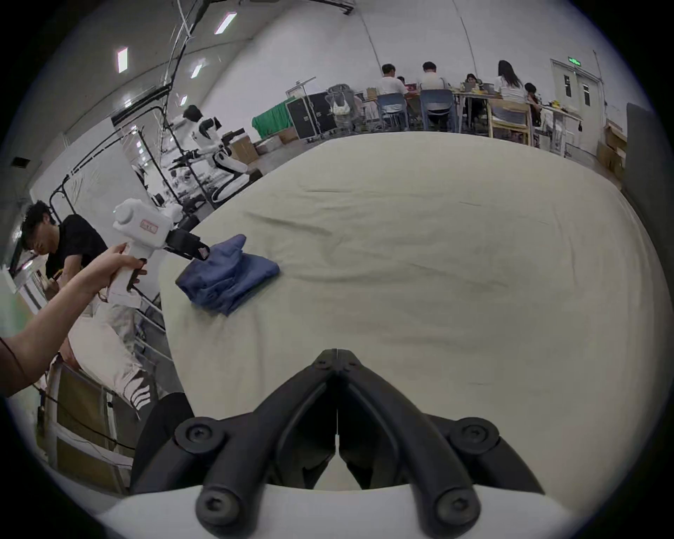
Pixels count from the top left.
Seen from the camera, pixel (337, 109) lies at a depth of 2.782 metres.
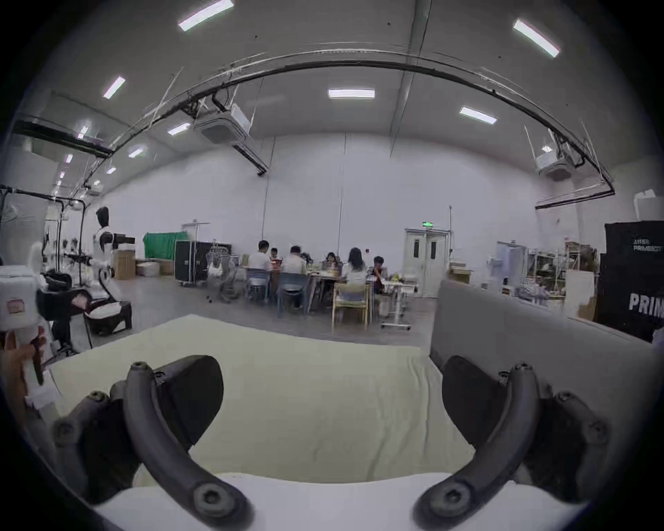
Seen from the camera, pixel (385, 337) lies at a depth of 2.771 metres.
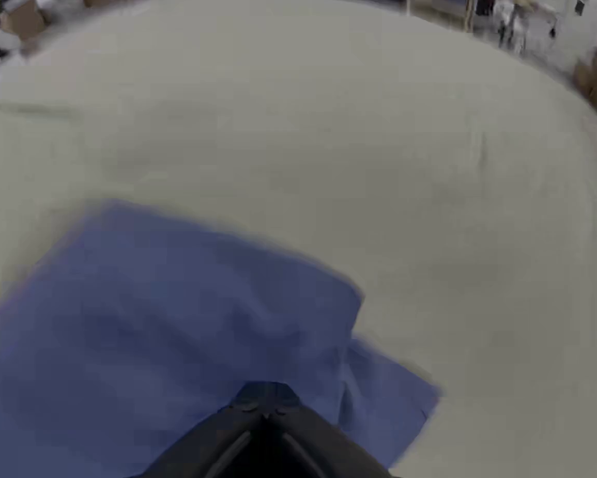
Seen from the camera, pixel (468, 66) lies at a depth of 0.376 metres.
